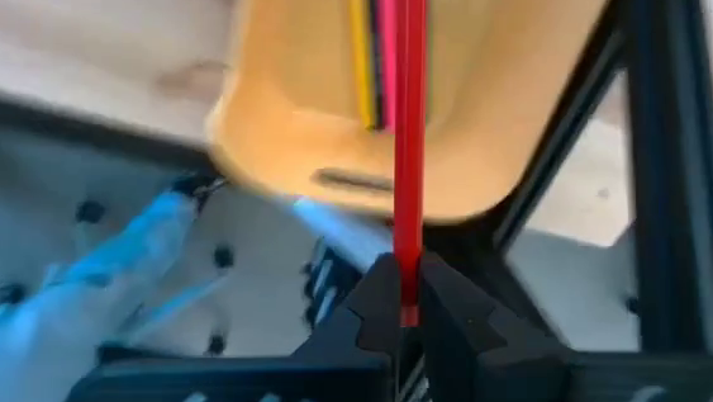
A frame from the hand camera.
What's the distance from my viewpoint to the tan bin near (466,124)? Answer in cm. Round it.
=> Approx. 26 centimeters
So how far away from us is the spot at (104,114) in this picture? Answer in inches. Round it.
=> Approx. 10 inches
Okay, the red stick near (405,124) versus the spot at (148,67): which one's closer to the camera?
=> The red stick near (405,124)
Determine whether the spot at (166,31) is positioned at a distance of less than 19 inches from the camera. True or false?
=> True
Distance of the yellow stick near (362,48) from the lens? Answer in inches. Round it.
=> Approx. 9 inches
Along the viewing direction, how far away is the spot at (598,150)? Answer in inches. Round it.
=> Approx. 12 inches
